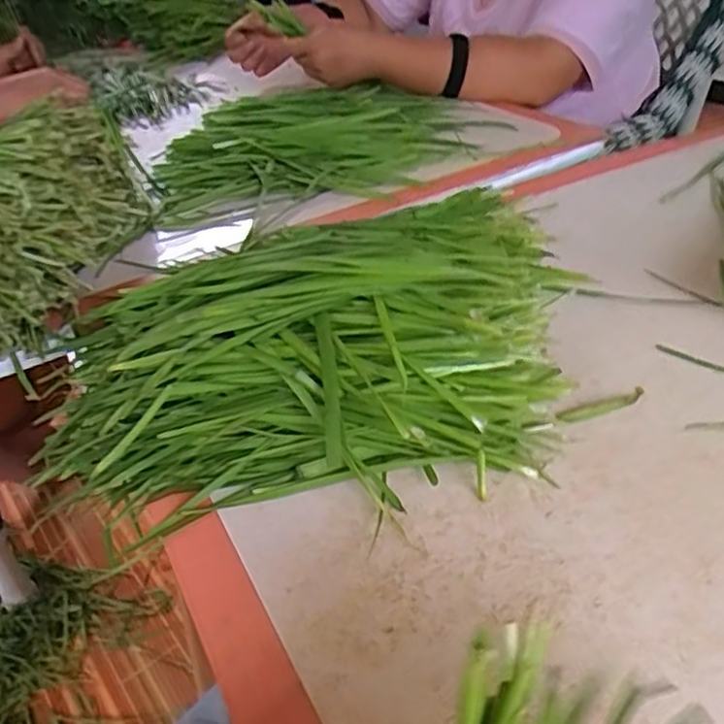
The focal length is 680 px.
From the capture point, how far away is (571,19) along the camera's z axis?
942 millimetres

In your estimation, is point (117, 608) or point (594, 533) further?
point (117, 608)

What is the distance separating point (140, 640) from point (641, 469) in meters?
0.98

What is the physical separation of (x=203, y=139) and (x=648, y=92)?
29.93 inches

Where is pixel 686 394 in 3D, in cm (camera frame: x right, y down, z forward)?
(20.8, 2.1, 43.4)

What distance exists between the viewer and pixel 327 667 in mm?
314

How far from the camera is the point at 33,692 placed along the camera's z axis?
1070 mm

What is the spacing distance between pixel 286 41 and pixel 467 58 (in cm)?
24.0

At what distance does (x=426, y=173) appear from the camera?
29.05 inches

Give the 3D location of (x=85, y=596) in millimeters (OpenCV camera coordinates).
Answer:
(-484, 411, 1187)

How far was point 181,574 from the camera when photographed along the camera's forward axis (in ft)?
1.19

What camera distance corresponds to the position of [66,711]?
3.450 feet

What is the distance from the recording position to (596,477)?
390mm

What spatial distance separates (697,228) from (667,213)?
3.3 cm

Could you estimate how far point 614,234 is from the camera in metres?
0.60

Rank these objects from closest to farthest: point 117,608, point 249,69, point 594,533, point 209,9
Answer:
point 594,533, point 249,69, point 209,9, point 117,608

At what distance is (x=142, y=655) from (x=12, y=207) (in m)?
0.87

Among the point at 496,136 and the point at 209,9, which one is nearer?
the point at 496,136

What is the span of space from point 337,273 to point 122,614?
3.219 feet

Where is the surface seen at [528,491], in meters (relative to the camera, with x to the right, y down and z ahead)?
(0.095, 0.074, 0.384)

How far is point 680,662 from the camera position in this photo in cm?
30.1

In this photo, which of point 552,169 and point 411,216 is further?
point 552,169

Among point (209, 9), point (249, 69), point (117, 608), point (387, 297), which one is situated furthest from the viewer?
point (117, 608)
